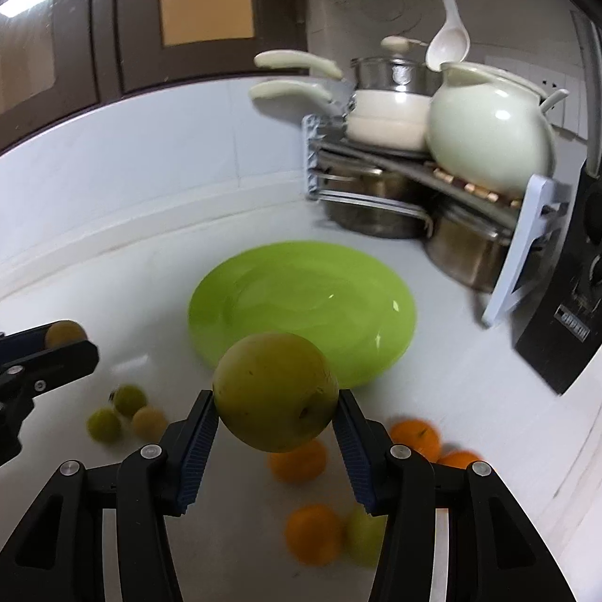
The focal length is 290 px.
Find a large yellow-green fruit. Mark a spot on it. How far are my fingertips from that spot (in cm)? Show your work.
Where the fingertips would meet: pixel (278, 397), depth ≈ 12.9 cm
Large yellow-green fruit: pixel (274, 385), depth ≈ 9.3 cm
Forward = object depth - fingertip depth = 9.3 - 12.9 = -3.6 cm
Right of the fingertips ≈ -0.2 cm
Down from the fingertips ≈ -1.4 cm
Straight-line distance = √(forward² + right² + down²) = √((-3.6)² + (-0.2)² + (-1.4)²) = 3.9 cm
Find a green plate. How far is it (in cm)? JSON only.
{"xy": [329, 294], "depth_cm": 30.1}
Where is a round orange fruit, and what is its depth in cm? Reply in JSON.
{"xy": [313, 532], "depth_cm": 12.1}
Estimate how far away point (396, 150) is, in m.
0.30
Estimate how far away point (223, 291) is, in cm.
30.2
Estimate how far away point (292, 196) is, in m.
0.51
